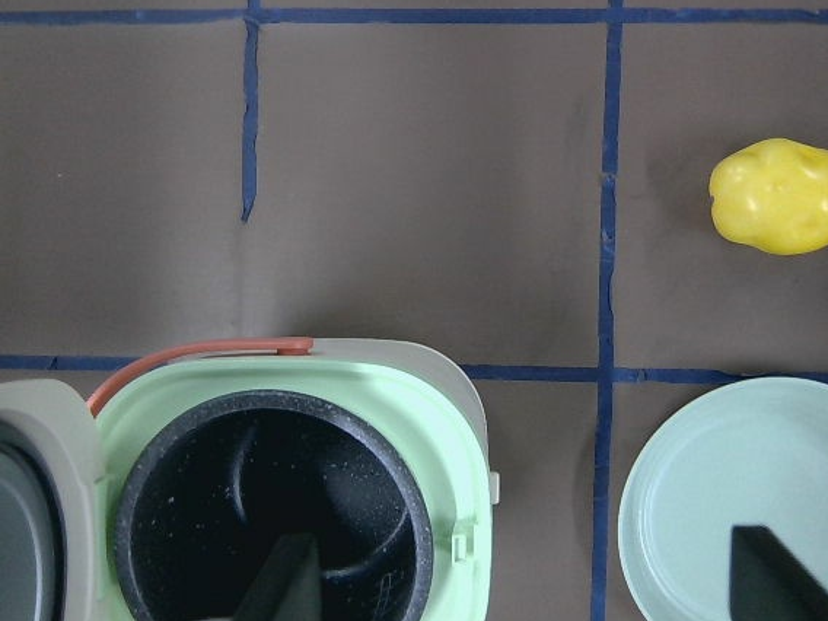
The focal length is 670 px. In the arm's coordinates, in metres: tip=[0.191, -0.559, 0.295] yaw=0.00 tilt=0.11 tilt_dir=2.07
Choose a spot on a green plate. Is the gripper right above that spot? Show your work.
Green plate: at (789, 455)
Going straight down, the gripper lands at: (512, 385)
Offset right in the picture ~ 0.183 m
Offset up in the picture ~ -0.047 m
Picture right, in the arm's axes = (cos(yaw), sin(yaw)) = (cos(0.00), sin(0.00)) = (1.000, 0.000)
Picture up, in the arm's axes = (-sin(yaw), cos(yaw)) = (0.000, 1.000)
Move = offset right * picture right + offset up * picture up = 0.183 * (1.000, 0.000) + (-0.047) * (0.000, 1.000) = (0.183, -0.047) m
Target = tip + move = (0.191, -0.559) + (0.183, -0.047) = (0.374, -0.606) m
Length of the move = sqrt(0.183**2 + (-0.047)**2) = 0.189 m
Lined up (within 0.02 m)? 0.189 >= 0.02, so no
